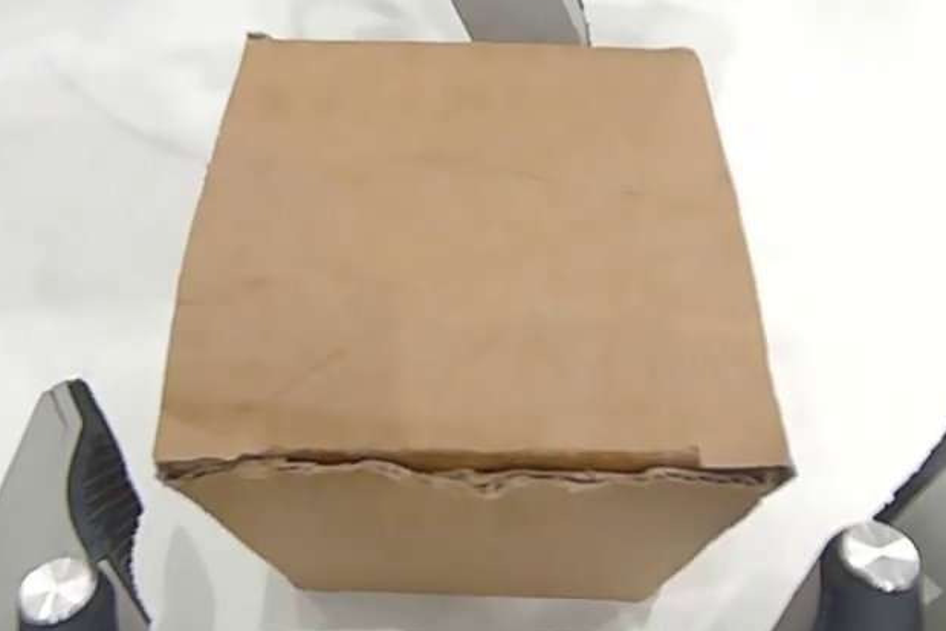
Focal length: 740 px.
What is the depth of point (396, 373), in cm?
8.5
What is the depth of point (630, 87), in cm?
11.0
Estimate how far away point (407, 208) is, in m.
0.10
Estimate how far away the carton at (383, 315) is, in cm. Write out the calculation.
Real size ≈ 7.1 cm
Edge pixels: (175, 308), (763, 328)
Apparent size = sqrt((763 - 175)^2 + (328 - 308)^2) = 588 px
Distance from the camera = focal length * real size / apparent size = 740 * 7.1 / 588 = 8.9 cm
